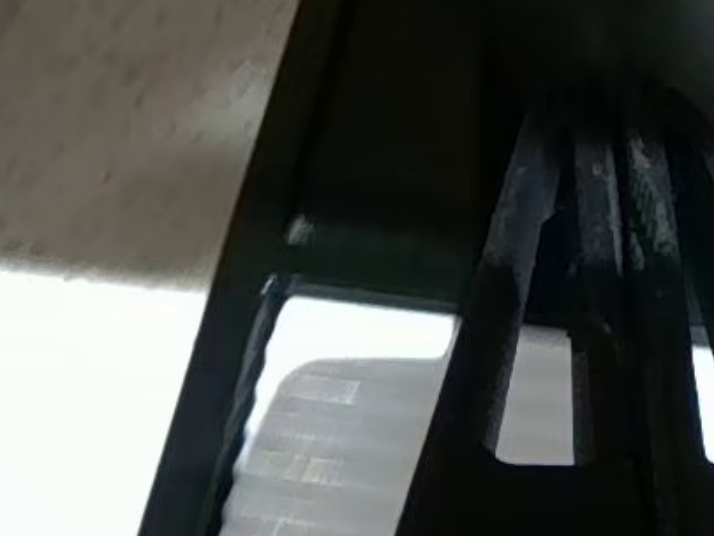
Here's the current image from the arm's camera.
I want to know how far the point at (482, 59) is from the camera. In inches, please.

Roughly 6.4 in.

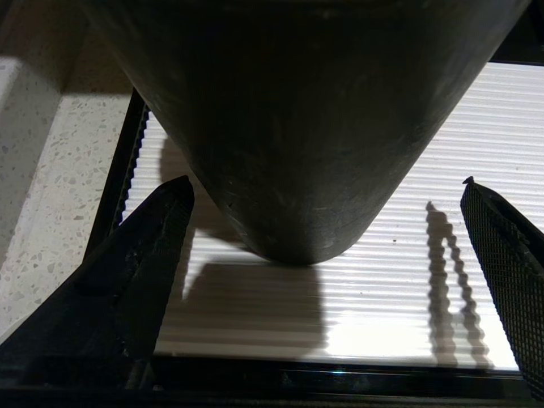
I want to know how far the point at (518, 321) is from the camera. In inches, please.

Roughly 3.6 in.

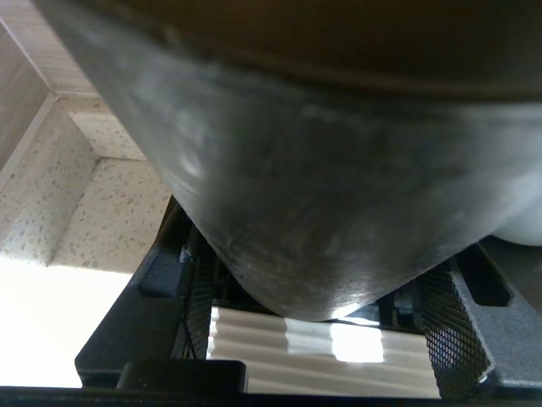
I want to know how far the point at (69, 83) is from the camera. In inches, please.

Roughly 8.6 in.

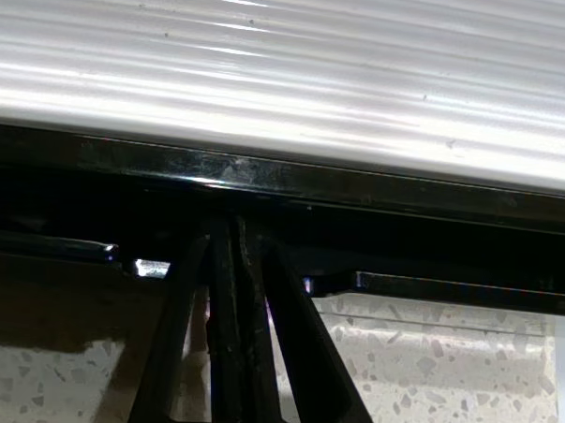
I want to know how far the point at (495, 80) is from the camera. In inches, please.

Roughly 4.9 in.

